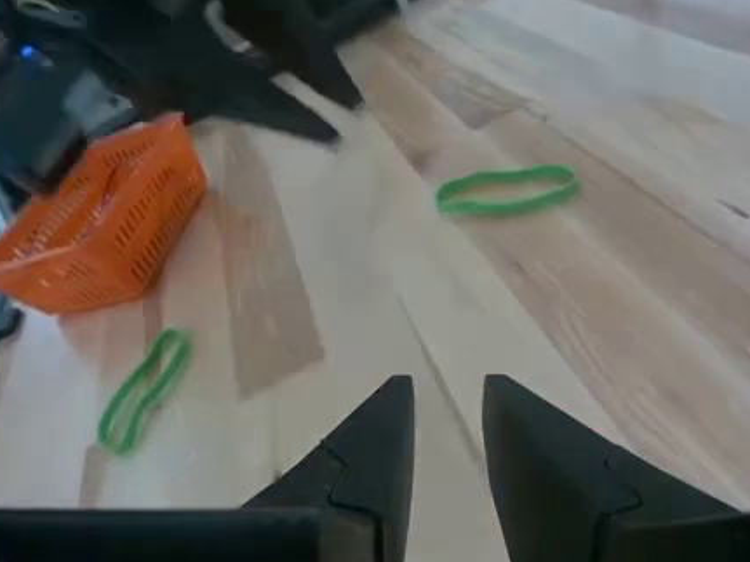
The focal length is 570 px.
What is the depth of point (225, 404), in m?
0.268
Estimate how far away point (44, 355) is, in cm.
36.8
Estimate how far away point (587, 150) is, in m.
0.291
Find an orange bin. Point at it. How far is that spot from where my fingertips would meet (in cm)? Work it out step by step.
Where the fingertips would meet: at (449, 396), depth ≈ 10.9 cm
Orange bin: at (73, 260), depth ≈ 33.2 cm
Forward = object depth - fingertip depth = 33.2 - 10.9 = 22.3 cm
Right of the fingertips ≈ -20.0 cm
Down from the fingertips ≈ -4.2 cm
Straight-line distance = √(forward² + right² + down²) = √(22.3² + (-20.0)² + (-4.2)²) = 30.2 cm
